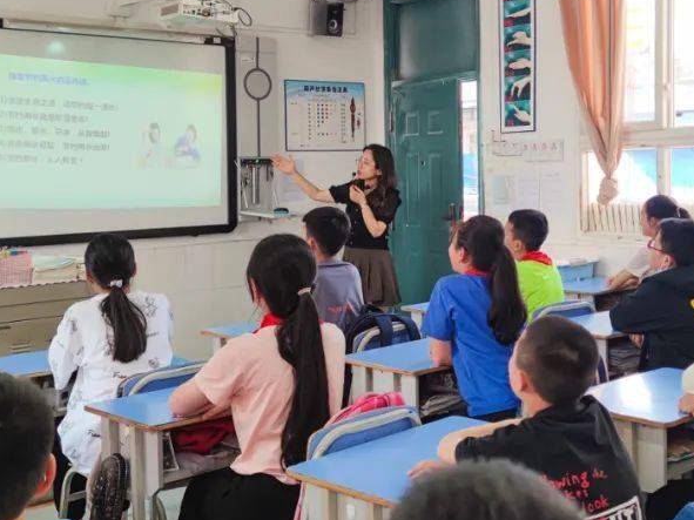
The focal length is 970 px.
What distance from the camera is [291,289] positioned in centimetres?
274

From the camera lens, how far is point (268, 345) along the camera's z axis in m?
2.70

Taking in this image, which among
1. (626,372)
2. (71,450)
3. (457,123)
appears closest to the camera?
(71,450)

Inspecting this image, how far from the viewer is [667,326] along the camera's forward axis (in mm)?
3469

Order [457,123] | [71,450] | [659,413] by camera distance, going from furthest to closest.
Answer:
[457,123]
[71,450]
[659,413]

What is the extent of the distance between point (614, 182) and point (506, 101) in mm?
1048

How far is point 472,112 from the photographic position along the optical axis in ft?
22.7

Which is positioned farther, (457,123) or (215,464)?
(457,123)

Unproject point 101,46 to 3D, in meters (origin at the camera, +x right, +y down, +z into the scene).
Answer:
(-1.54, -1.34, 6.13)

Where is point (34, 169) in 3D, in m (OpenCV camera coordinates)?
(-1.87, -0.54, 5.88)

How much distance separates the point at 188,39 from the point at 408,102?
1764 mm

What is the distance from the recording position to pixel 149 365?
3.45 metres

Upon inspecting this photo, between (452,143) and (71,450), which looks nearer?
(71,450)

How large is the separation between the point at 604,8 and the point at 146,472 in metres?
4.16

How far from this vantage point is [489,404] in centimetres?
339

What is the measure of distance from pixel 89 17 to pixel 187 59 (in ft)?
2.35

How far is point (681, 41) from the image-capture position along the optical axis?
561 cm

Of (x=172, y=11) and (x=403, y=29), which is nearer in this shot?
(x=172, y=11)

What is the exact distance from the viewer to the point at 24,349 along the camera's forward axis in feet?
17.0

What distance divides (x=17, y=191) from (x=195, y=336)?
1586 mm

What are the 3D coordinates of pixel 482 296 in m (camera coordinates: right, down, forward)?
(0.48, 0.13, 3.43)

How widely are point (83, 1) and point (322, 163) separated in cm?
209

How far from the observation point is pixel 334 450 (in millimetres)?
2471
